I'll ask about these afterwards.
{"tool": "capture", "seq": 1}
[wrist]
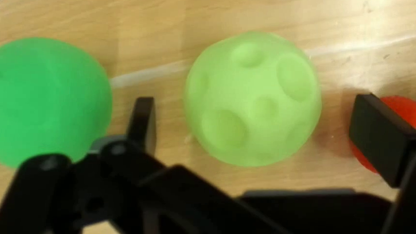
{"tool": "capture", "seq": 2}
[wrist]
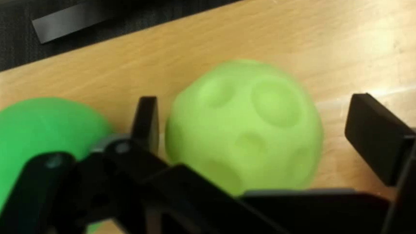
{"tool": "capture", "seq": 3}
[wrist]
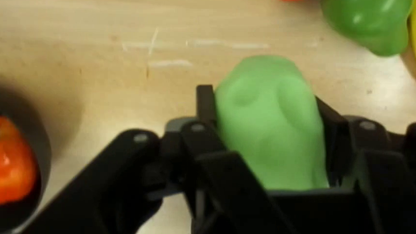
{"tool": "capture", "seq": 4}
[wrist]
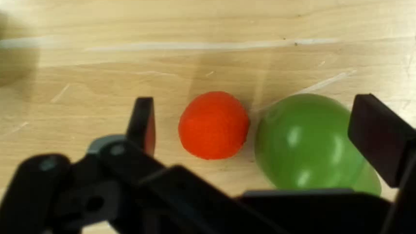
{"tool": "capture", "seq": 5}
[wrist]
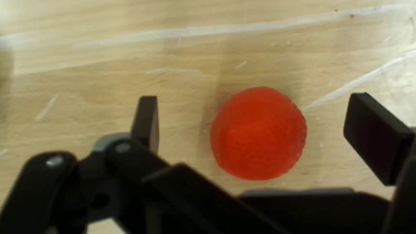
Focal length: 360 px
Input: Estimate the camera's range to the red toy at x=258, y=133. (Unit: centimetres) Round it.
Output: 15
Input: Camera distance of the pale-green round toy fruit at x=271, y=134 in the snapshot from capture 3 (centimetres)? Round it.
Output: 14
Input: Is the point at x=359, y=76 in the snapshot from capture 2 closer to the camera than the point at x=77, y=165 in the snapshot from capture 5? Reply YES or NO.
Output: NO
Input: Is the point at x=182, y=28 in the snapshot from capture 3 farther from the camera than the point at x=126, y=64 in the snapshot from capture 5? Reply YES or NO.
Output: YES
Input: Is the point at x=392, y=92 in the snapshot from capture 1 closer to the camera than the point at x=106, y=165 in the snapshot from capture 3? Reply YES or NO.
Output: NO
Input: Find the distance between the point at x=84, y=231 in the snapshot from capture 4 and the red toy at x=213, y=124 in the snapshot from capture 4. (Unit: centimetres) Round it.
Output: 14
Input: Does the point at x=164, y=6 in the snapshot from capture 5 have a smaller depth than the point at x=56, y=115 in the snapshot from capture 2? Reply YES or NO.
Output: NO
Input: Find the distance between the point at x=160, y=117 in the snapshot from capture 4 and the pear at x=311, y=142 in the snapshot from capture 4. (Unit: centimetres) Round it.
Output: 11
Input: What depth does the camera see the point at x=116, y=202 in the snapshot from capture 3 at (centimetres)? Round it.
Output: 10
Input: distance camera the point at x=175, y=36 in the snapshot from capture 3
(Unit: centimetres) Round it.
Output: 33
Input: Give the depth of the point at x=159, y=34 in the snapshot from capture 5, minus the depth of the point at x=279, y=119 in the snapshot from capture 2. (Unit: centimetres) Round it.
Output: 5
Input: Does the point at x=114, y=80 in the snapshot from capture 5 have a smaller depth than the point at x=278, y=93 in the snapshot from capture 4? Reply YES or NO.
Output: YES
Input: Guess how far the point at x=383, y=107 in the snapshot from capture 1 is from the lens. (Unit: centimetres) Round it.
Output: 15
